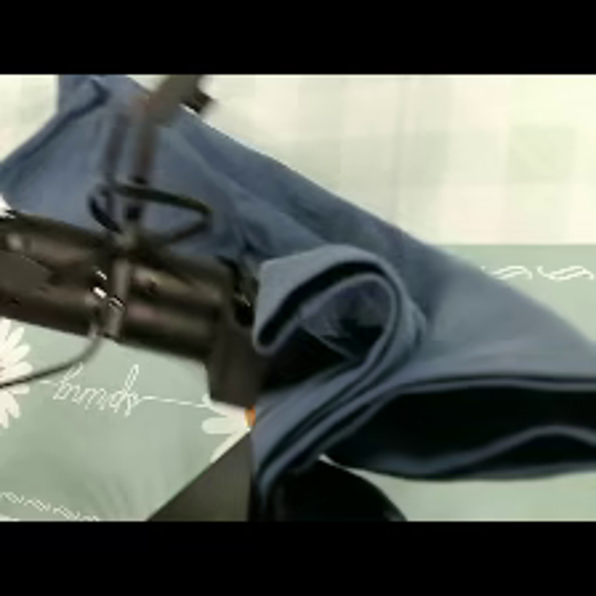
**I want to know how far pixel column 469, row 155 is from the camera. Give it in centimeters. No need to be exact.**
42 cm.

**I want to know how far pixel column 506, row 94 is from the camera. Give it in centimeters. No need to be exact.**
41 cm.

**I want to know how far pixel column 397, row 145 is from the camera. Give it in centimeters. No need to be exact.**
44 cm.

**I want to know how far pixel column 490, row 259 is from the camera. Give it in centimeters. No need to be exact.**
41 cm.

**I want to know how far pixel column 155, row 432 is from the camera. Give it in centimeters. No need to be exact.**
52 cm.

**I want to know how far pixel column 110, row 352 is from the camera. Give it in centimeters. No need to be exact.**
55 cm.

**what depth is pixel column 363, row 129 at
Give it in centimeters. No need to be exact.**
46 cm.

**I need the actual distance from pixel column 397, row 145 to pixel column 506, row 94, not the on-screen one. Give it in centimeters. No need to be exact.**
8 cm.

